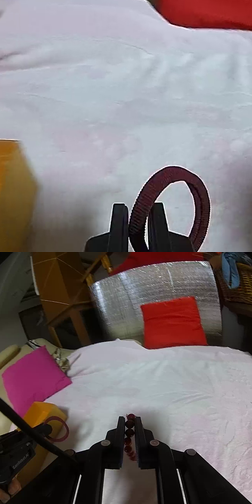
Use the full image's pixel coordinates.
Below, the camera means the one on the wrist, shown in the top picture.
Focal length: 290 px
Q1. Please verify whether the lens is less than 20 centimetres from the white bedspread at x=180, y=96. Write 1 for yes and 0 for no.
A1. 0

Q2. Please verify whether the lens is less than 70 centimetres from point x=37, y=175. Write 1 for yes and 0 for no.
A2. 1

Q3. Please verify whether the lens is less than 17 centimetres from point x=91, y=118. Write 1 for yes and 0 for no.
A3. 0

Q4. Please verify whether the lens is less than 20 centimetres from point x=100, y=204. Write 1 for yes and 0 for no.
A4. 0

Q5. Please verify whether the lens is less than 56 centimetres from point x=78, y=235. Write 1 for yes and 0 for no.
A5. 1

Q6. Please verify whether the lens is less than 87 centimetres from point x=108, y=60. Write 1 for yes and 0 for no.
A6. 1

